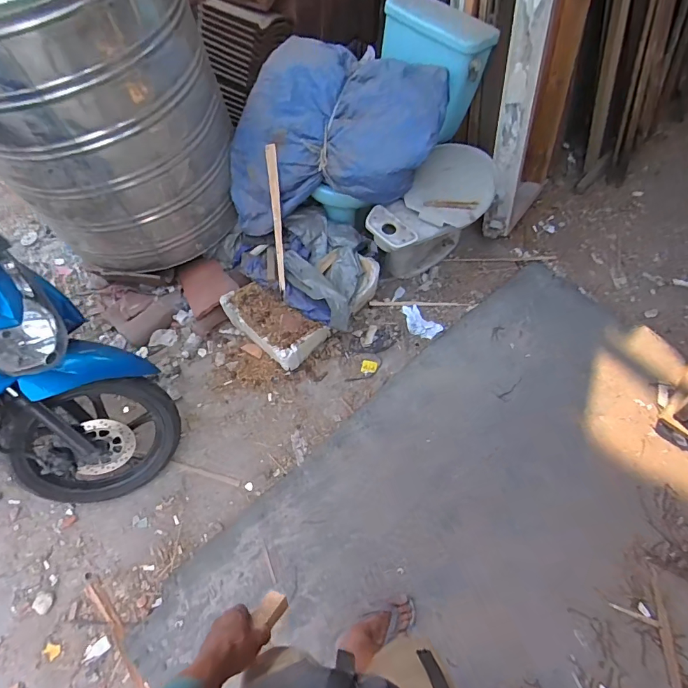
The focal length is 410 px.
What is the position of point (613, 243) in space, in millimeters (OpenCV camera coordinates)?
(1299, -483, 1957)

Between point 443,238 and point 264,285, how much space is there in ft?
2.92

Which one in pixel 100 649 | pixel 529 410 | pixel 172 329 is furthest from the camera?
pixel 172 329

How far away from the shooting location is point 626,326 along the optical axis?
70.08 inches

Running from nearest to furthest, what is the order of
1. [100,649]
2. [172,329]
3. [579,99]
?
[100,649] < [172,329] < [579,99]

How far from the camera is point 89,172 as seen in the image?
133.2 cm

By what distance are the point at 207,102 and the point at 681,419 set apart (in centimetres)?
210.1

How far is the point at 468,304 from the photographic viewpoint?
5.844 ft

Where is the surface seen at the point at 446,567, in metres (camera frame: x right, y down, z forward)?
(0.344, 0.750, 1.360)

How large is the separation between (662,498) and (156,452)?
5.751 feet

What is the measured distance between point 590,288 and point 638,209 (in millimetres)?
628

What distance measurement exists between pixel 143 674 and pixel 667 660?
4.980ft

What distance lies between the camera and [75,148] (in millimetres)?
1264

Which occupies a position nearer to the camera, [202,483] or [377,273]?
[202,483]

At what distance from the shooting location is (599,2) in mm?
1710

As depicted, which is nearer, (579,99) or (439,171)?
(439,171)

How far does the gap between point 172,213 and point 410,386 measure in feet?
3.73

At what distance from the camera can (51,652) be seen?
1.19 metres

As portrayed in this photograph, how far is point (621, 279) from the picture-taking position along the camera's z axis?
1922mm

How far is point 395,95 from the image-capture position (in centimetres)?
135.6

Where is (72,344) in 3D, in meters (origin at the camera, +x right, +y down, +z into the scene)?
(-0.813, 0.003, 1.250)

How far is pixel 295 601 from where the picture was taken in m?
1.23

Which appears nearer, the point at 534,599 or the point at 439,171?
the point at 534,599
